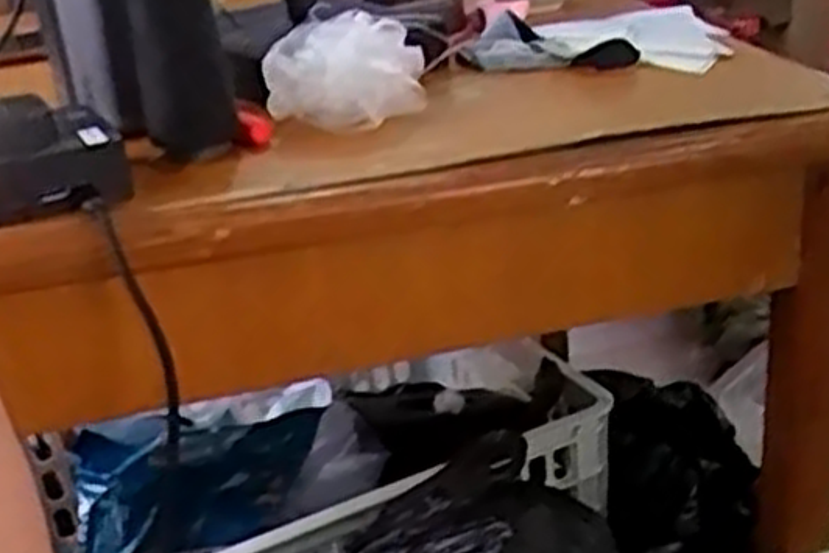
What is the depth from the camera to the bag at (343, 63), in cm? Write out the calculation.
Edges: (261, 68), (425, 68)
Real size across the line of sight ≈ 9.9 cm
Size in the image = 425 - 261 = 164 px
Focal length ≈ 1090 px
Distance from the camera = focal length * real size / size in the image = 1090 * 9.9 / 164 = 65.8 cm
